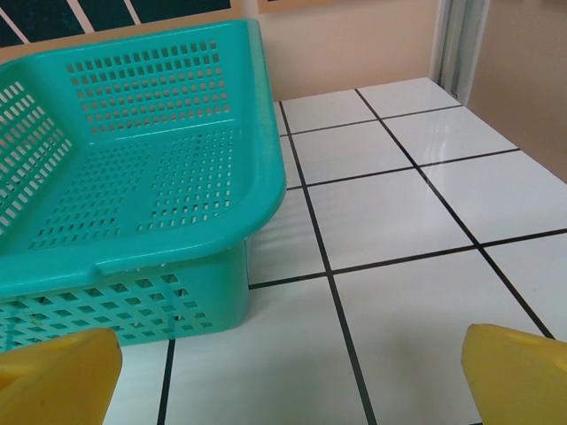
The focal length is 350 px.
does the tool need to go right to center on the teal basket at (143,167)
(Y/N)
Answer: N
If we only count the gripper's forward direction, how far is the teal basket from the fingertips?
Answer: 276 mm
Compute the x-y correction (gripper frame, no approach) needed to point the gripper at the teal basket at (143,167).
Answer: 148 mm to the left, 43 mm down
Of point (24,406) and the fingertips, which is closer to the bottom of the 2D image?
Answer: point (24,406)
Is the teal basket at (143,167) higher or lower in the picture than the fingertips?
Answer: higher
